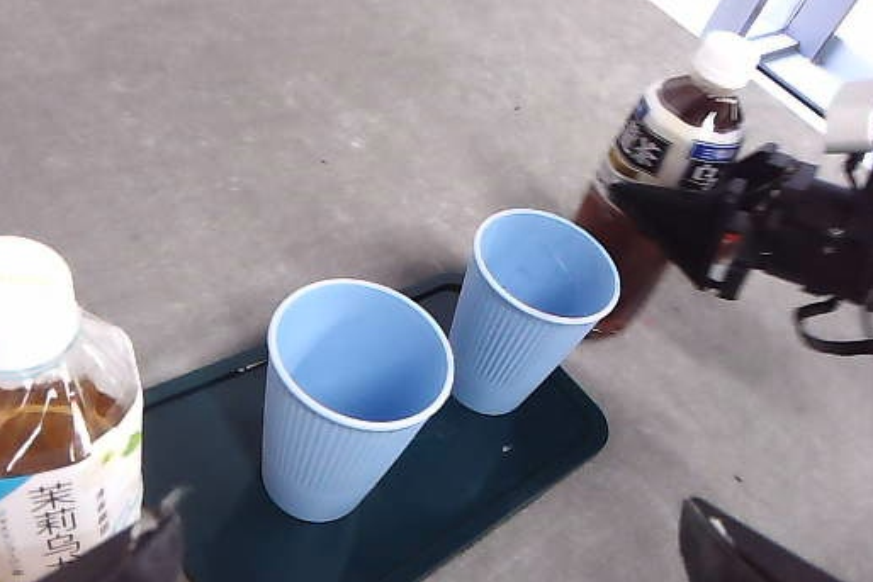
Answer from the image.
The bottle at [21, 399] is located 13.4 centimetres from the end effector's fingertips.
